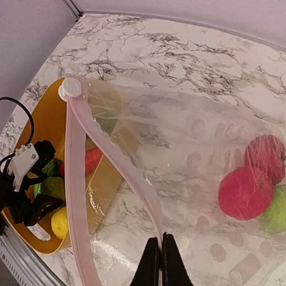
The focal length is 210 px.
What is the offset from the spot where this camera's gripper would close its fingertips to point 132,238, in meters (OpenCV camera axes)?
(-0.028, 0.125, 0.261)

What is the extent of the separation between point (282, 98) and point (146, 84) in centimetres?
29.4

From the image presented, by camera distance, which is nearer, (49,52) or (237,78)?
(237,78)

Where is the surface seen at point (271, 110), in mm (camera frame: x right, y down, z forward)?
(246, -62, 338)

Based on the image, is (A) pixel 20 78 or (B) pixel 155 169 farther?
(A) pixel 20 78

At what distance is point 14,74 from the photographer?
0.608 metres

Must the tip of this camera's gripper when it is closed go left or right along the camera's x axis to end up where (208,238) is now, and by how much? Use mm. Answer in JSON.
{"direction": "right", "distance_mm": 104}

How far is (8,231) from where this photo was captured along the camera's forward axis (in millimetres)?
465

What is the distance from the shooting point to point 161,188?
367 mm

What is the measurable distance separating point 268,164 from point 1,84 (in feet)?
2.615

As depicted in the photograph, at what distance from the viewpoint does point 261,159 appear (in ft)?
1.007

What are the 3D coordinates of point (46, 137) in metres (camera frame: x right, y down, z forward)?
(-0.218, -0.011, 0.431)

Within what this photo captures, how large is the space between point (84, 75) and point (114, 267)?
47.5cm

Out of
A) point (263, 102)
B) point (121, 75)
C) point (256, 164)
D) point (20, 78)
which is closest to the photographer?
point (256, 164)

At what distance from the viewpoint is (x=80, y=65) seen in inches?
21.70

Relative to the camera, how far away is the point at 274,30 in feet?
1.151

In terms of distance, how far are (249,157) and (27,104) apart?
2.097 ft

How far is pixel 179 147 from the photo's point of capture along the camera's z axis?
0.382 metres

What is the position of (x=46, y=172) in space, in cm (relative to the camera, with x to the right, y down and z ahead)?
(-21.1, 6.4, 41.4)

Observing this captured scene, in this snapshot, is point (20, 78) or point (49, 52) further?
point (49, 52)

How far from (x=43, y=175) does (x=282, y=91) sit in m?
0.520

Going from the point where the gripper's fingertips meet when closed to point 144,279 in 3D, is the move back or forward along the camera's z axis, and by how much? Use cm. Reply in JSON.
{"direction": "back", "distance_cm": 3.2}

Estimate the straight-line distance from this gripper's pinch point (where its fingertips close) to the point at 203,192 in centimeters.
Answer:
26.9

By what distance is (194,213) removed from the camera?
33.4 cm

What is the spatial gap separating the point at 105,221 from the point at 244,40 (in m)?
0.504

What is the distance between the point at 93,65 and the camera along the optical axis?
53.2cm

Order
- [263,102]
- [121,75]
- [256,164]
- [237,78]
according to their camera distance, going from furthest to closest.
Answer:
1. [121,75]
2. [237,78]
3. [263,102]
4. [256,164]
